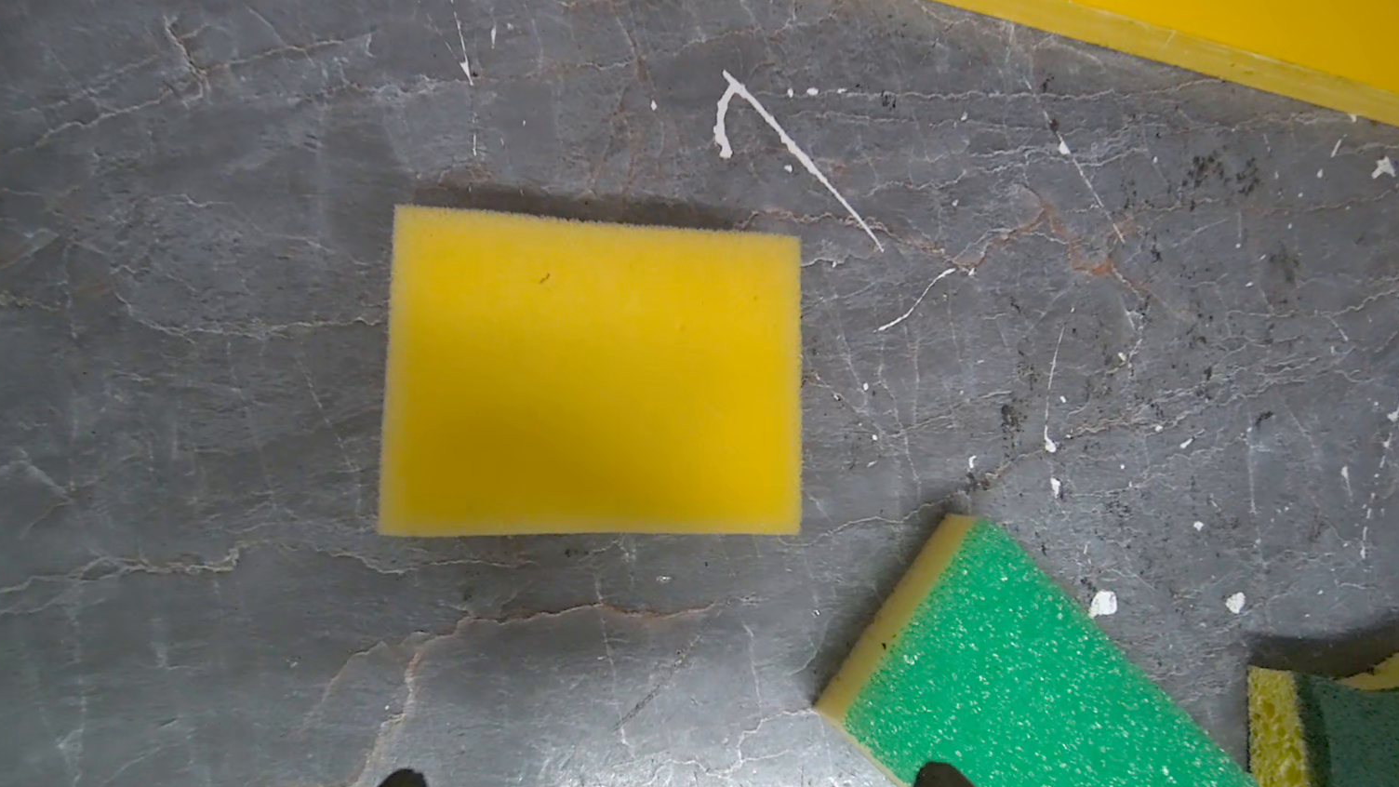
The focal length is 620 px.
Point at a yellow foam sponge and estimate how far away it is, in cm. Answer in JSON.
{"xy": [591, 388], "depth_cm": 14.7}
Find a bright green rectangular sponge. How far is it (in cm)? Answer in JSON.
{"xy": [981, 679], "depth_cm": 16.9}
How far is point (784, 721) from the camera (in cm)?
18.0
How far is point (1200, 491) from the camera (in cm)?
21.0
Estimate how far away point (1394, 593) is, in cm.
22.2
